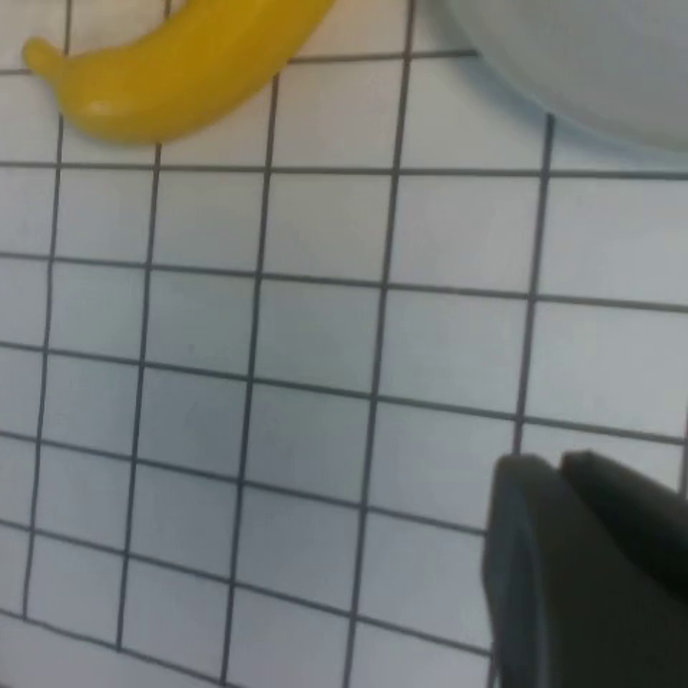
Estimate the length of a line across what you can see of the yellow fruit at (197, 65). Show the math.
Physical size ≈ 10.0 cm
Endpoints: (58, 99), (306, 39)
Apparent size = √((306 - 58)² + (99 - 39)²) = 255 px
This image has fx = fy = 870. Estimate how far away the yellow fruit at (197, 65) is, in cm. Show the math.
Depth = focal length · physical size / apparent size = 870 · 10.0 / 255 = 34.1 cm
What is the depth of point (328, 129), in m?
0.318
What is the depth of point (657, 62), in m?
0.267
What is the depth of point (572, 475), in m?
0.102
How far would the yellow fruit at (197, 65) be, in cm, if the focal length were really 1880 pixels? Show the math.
Depth = focal length · physical size / apparent size = 1880 · 10.0 / 255 = 73.7 cm
